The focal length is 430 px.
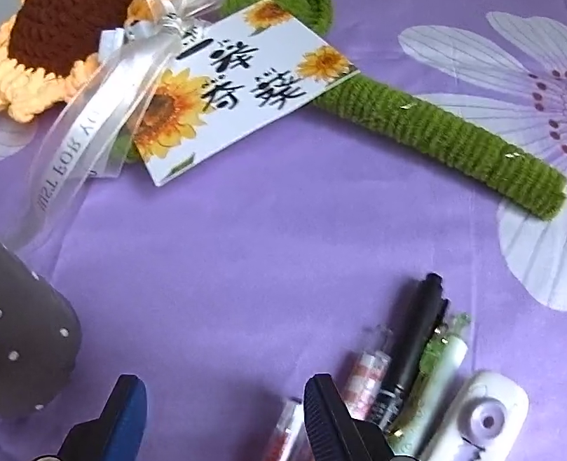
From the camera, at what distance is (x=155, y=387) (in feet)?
0.51

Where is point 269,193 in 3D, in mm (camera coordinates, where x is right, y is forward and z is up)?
(-6, 199, 17)

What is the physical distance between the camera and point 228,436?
0.14m

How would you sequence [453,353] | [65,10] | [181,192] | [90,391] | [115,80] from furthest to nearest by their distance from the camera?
[65,10] → [181,192] → [115,80] → [90,391] → [453,353]

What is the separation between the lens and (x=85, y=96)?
183mm

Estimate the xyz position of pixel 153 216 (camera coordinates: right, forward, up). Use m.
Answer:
(-0.063, 0.204, 0.007)

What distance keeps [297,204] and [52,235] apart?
132 mm

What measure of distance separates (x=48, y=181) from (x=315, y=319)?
14.1 cm

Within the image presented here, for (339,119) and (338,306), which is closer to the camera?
(338,306)

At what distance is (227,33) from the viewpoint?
22.4cm

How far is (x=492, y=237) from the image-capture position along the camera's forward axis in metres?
0.17

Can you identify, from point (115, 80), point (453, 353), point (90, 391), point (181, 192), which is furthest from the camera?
point (181, 192)

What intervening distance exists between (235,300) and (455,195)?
0.11m

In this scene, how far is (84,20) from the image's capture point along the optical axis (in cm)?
23.8

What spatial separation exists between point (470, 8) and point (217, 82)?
20.1 cm

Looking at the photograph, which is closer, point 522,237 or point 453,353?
point 453,353

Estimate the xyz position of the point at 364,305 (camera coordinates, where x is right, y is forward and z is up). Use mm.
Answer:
(31, 162, -28)

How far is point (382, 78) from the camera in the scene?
0.23 meters

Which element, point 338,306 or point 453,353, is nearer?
point 453,353

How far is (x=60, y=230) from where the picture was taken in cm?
21.1

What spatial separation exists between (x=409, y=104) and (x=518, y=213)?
6.8cm

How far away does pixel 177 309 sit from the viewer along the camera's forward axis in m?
0.17
